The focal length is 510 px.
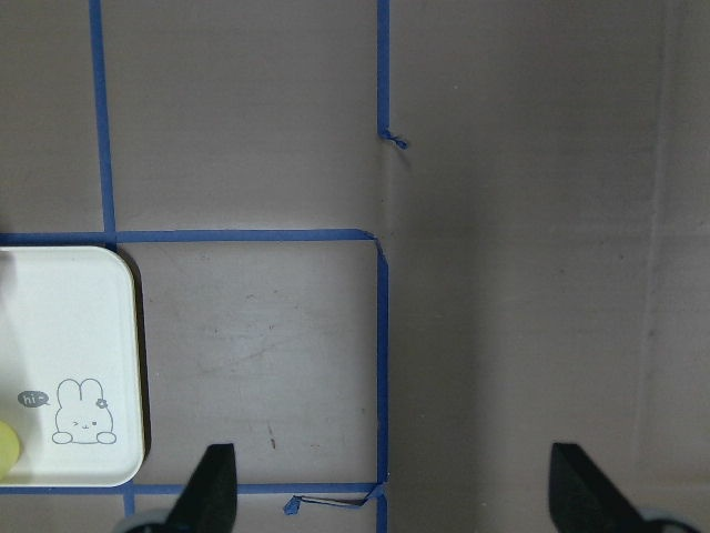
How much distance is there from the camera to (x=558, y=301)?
46.5 cm

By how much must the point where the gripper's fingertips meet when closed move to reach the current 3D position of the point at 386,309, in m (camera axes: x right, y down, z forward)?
(0.014, -0.021, 0.305)

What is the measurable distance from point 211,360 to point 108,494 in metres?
0.168

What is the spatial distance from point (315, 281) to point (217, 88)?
0.185 meters

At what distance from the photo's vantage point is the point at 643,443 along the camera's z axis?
484 millimetres

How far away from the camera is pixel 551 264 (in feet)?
1.509

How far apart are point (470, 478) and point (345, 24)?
423 mm

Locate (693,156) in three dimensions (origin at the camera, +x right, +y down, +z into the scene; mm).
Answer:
(294, -98, 448)

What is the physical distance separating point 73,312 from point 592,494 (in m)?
0.463

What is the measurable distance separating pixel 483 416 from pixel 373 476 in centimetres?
11.8

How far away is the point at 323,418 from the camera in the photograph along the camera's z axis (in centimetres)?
47.9

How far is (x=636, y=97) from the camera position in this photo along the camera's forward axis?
1.446ft

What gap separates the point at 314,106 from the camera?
17.33 inches

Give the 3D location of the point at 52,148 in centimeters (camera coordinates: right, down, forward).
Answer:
(-26.4, -10.4, 44.4)

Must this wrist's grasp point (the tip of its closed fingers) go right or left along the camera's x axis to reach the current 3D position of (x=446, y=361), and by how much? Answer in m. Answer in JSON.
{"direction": "right", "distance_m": 0.069}

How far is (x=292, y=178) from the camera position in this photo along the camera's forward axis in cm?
44.9

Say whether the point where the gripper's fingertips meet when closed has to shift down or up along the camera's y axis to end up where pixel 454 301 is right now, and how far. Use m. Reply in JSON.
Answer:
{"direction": "up", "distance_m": 0.028}

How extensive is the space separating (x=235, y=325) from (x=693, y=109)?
0.444 metres

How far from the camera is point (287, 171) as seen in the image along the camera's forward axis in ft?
1.469

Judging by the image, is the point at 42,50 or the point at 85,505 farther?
the point at 85,505

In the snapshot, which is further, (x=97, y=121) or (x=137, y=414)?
(x=137, y=414)

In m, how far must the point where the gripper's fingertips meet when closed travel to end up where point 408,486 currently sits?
0.363

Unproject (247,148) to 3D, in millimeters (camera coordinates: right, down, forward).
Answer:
(-95, -104, 445)

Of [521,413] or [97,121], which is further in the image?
[521,413]

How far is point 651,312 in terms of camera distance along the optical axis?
0.467m
